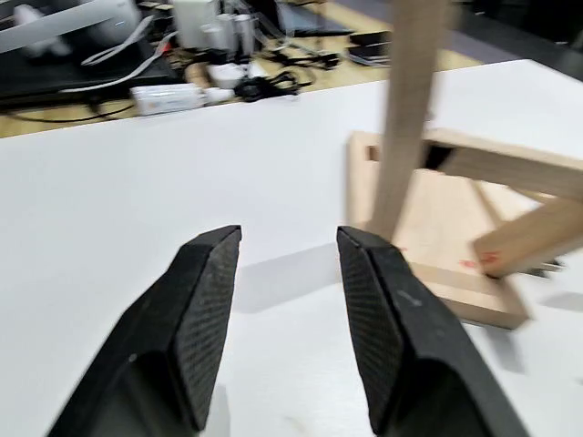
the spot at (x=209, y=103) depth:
0.423m
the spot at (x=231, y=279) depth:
0.089m
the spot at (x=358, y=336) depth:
0.076m
